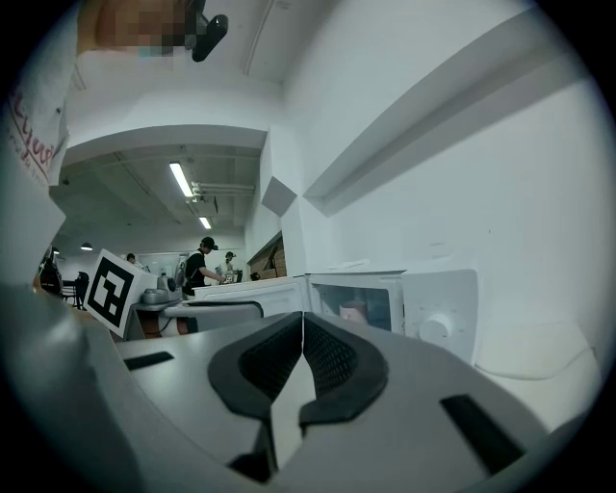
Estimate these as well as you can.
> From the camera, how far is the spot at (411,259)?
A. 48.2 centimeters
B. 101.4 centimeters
A.
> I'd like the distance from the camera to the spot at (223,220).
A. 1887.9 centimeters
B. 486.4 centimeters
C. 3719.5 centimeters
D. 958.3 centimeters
B.
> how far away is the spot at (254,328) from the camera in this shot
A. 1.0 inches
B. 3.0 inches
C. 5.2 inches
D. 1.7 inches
B.
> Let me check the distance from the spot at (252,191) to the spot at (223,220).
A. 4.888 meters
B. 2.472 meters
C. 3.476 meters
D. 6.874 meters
B.
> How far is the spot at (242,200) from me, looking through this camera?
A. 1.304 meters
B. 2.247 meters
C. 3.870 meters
C.
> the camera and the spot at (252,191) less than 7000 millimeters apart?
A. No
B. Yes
B.
